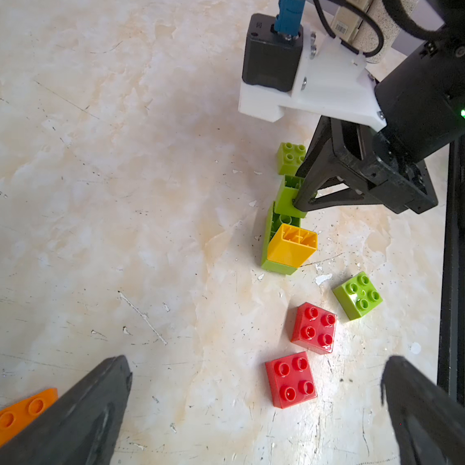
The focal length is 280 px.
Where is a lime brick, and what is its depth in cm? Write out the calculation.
Location: (357, 295)
Edges: (342, 306), (374, 286)
Apparent size = sqrt((374 - 342)^2 + (306 - 286)^2) = 38 px
Physical size: about 3.7 cm
Distance = focal length * physical size / apparent size = 280 * 3.7 / 38 = 27.3 cm
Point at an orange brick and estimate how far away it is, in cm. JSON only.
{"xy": [26, 409], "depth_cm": 18.0}
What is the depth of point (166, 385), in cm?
21.2
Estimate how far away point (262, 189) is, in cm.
31.7
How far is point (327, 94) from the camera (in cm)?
16.4
